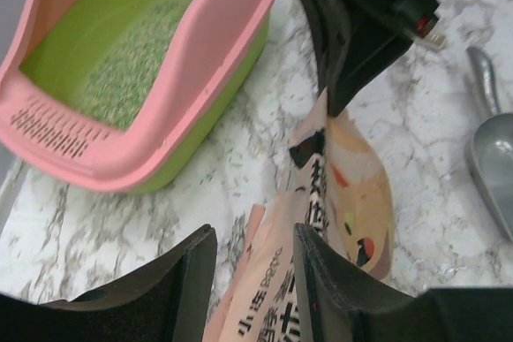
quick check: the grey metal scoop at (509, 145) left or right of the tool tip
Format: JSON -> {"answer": "right"}
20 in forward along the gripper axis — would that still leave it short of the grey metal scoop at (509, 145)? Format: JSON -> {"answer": false}
